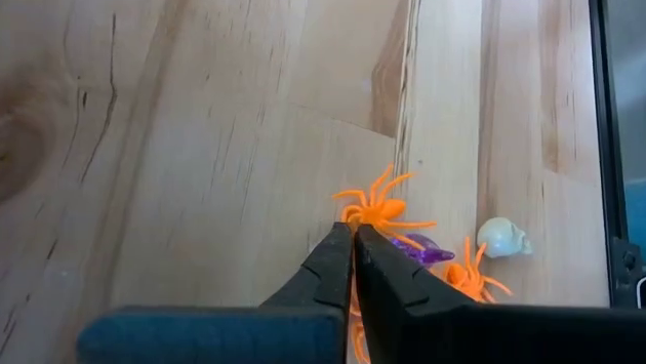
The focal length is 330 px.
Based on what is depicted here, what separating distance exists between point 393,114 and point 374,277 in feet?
0.228

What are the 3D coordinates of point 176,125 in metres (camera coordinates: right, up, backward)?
(-0.041, 0.016, -0.092)

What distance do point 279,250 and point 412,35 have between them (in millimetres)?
102

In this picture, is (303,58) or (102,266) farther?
(303,58)

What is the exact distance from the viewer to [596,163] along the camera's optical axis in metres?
0.181

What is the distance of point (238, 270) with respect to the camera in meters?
0.093

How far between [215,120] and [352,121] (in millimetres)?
46

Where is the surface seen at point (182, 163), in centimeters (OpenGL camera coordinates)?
(-3.9, 0.5, -9.1)

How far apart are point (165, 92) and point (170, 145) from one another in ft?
0.049

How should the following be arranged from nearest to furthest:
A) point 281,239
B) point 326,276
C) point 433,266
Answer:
point 326,276 → point 281,239 → point 433,266

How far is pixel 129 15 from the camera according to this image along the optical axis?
0.092 meters

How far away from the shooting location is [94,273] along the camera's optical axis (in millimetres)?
79

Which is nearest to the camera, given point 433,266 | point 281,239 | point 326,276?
point 326,276

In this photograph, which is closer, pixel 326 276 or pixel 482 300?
pixel 326 276

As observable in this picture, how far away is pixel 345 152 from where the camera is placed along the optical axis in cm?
11.4

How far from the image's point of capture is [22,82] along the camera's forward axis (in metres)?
0.079

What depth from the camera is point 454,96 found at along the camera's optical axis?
14.2 cm

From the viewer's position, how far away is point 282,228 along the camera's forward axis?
100mm

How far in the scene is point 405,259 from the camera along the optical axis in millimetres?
79

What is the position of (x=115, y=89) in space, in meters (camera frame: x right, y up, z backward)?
(-0.055, 0.024, -0.087)

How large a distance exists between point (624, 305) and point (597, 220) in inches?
1.67

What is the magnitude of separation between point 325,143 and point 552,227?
0.121m

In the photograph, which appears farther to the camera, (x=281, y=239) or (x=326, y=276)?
(x=281, y=239)
